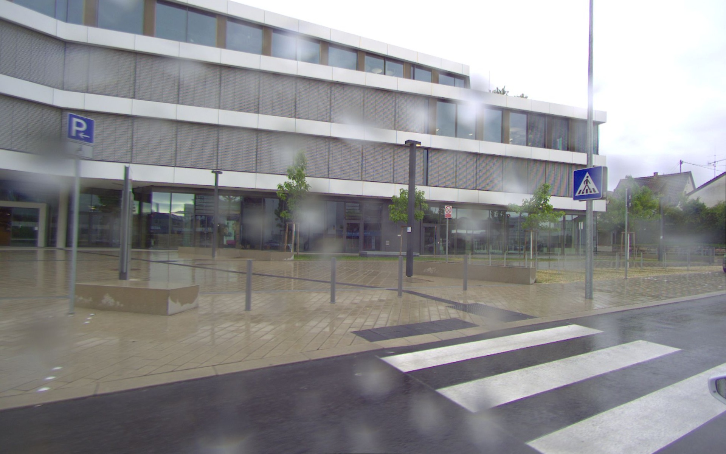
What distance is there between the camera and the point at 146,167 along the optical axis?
2503 centimetres

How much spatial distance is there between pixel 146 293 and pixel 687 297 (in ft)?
39.6

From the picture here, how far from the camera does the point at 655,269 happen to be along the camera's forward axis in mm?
16128

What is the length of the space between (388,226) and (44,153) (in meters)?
23.8

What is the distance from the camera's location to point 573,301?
7878 mm

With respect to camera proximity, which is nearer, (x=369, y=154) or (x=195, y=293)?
(x=195, y=293)

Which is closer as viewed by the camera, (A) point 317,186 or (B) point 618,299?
(B) point 618,299

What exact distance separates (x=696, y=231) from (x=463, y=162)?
32.6 m

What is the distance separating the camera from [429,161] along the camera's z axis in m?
31.5

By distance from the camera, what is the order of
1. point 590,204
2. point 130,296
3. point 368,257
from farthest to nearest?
point 590,204 > point 368,257 > point 130,296

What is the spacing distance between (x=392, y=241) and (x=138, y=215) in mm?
19550

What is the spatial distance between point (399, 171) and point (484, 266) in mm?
19562

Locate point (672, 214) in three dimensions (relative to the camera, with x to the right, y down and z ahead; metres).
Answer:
(37.43, -1.79, 45.44)

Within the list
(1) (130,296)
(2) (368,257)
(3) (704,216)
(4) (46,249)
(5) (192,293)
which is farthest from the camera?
(3) (704,216)

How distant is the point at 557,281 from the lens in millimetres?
11207

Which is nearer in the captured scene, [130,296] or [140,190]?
[130,296]

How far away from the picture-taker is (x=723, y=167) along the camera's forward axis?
4500 cm

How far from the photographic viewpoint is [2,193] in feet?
85.6

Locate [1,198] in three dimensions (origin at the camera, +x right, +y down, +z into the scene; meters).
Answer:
(-25.53, -2.13, 26.12)

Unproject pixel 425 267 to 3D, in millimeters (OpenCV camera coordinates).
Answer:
(2131, 1295, 13367)

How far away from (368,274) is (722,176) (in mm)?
54550

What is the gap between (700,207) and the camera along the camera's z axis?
4340cm

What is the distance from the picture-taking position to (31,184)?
28944 millimetres
